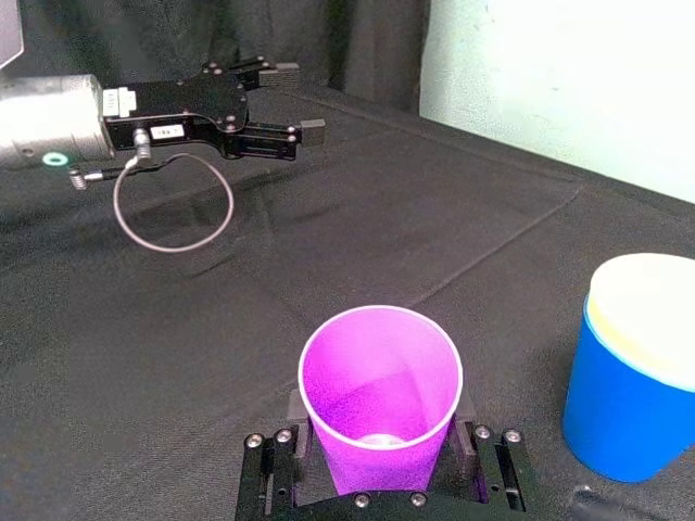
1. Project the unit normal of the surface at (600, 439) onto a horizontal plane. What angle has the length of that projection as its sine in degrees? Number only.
85
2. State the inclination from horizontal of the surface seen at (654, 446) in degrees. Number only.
83
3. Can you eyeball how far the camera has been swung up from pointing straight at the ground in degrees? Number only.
53
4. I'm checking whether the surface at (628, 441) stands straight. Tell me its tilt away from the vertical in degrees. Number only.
6
